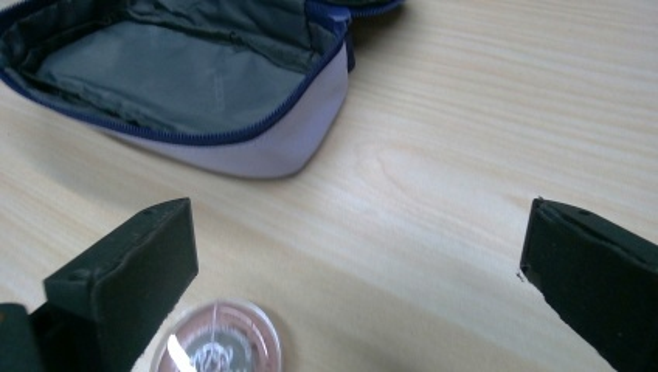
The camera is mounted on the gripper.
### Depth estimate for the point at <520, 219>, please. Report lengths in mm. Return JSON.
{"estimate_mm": 161}

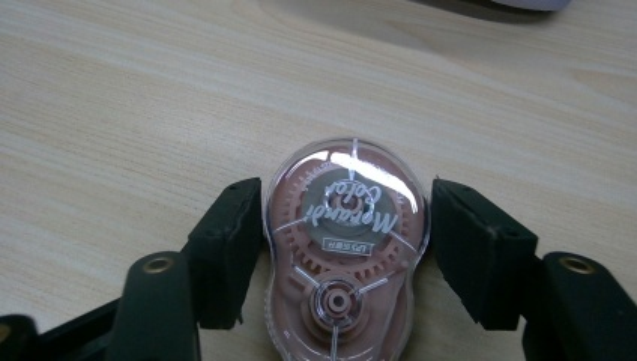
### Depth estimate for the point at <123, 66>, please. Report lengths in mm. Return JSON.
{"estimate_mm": 144}

